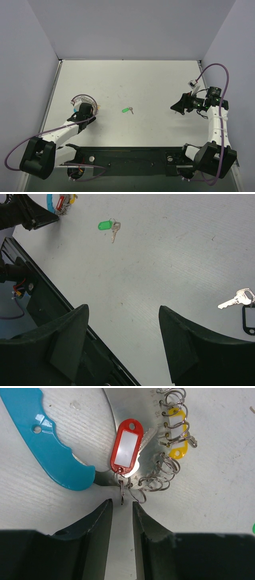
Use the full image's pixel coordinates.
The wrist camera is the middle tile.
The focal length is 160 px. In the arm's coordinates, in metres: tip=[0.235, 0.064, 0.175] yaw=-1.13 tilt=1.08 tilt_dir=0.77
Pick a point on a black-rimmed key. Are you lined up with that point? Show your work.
Black-rimmed key: at (232, 302)
Spot straight below the gripper: (173, 309)
Gap right in the image ≈ 0.097 m
Gap up in the image ≈ 0.011 m
Image right, in the arm's axes = (cos(yaw), sin(yaw)) = (cos(-1.13), sin(-1.13)) = (0.427, -0.904)
Image up, in the arm's axes = (-sin(yaw), cos(yaw)) = (0.904, 0.427)
Move = gap right · image right + gap up · image up = 0.097 · (0.427, -0.904) + 0.011 · (0.904, 0.427) = (0.051, -0.083) m
New position = tip + move = (0.235, 0.064) + (0.051, -0.083) = (0.286, -0.019) m
Distance to move = √(0.051² + (-0.083)²) = 0.097 m
Lined up (within 0.02 m)? 0.097 ≥ 0.02, so no
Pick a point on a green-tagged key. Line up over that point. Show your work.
Green-tagged key: at (108, 225)
Spot straight below the gripper: (173, 309)
Gap right in the image ≈ -0.161 m
Gap up in the image ≈ 0.215 m
Image right, in the arm's axes = (cos(yaw), sin(yaw)) = (cos(-1.13), sin(-1.13)) = (0.427, -0.904)
Image up, in the arm's axes = (-sin(yaw), cos(yaw)) = (0.904, 0.427)
Move = gap right · image right + gap up · image up = -0.161 · (0.427, -0.904) + 0.215 · (0.904, 0.427) = (0.126, 0.237) m
New position = tip + move = (0.235, 0.064) + (0.126, 0.237) = (0.361, 0.301) m
Distance to move = √(0.126² + 0.237²) = 0.268 m
Lined up to begin with (within 0.02 m)? 0.268 ≥ 0.02, so no
